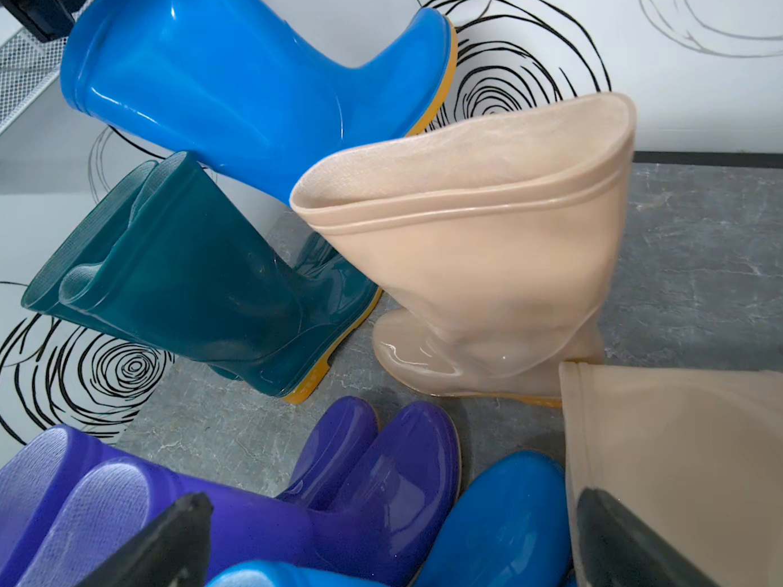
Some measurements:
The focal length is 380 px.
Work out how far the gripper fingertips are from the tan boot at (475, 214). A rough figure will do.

approx 12 centimetres

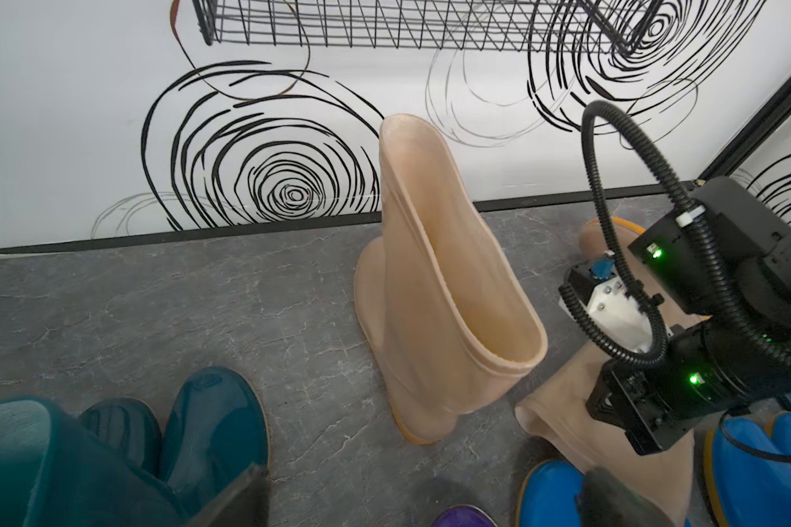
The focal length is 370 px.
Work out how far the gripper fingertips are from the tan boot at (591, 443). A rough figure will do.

approx 31 centimetres

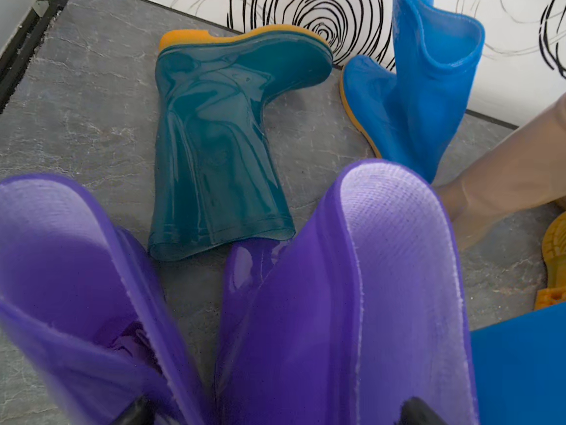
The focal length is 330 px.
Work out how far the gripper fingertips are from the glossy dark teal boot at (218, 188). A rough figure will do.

approx 29 centimetres

